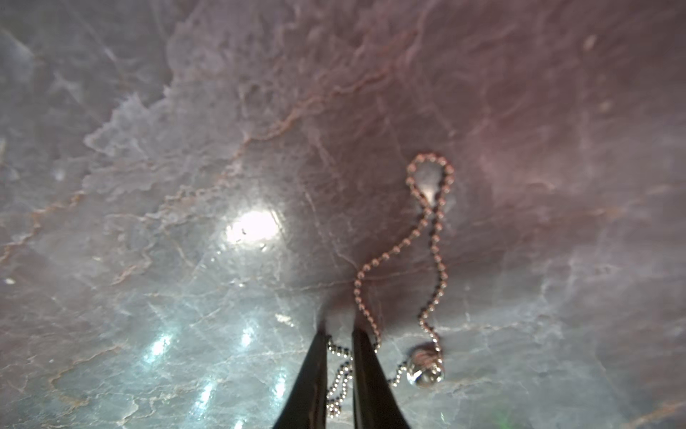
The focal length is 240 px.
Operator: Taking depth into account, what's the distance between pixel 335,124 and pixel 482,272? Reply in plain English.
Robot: Roughly 0.064 m.
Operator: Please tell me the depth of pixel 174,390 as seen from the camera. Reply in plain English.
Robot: The depth is 0.119 m.
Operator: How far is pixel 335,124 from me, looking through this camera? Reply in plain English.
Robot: 0.056 m or so.
